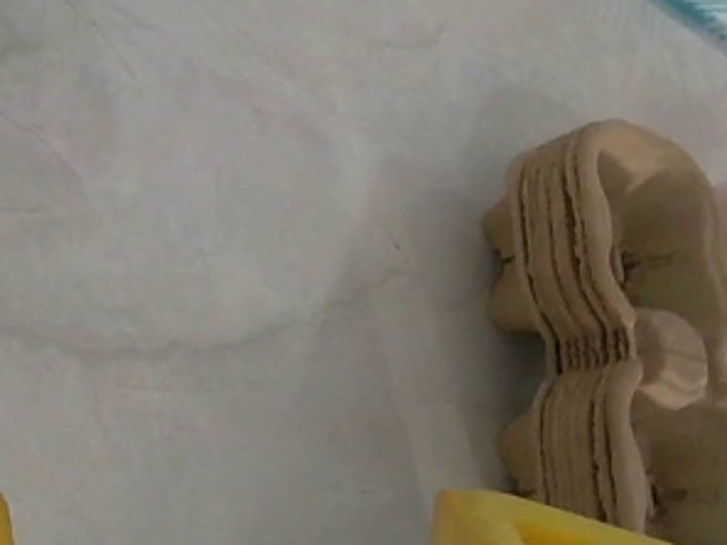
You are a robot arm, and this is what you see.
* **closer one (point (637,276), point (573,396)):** Point (573,396).
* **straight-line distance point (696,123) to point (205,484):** 0.45 meters.
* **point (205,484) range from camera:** 0.37 meters.
